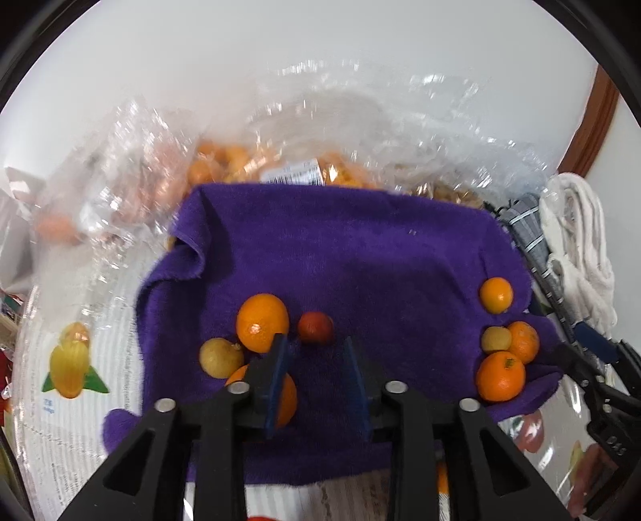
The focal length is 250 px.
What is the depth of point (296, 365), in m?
0.147
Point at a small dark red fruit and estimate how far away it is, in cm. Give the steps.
Location: (315, 328)
Edges: (297, 326), (333, 328)
Apparent span = √((333 − 297)² + (328 − 326)²) = 36 px
Real span ≈ 2.2 cm
Distance = focal length × real span / apparent span = 250 × 2.2 / 36 = 15.3 cm
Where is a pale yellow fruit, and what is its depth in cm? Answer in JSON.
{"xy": [220, 358], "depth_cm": 12.3}
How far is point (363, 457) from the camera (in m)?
0.101
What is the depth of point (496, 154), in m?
0.204
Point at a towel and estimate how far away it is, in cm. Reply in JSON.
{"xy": [361, 257], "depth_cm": 20.7}
